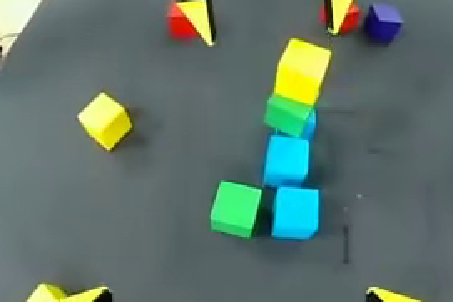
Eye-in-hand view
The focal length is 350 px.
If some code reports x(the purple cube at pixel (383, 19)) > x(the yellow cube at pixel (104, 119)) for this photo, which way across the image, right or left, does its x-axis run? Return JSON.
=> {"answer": "right"}
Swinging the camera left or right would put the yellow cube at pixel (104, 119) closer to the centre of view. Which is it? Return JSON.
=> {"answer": "left"}
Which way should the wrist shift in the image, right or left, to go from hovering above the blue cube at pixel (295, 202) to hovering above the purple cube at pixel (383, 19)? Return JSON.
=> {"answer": "right"}
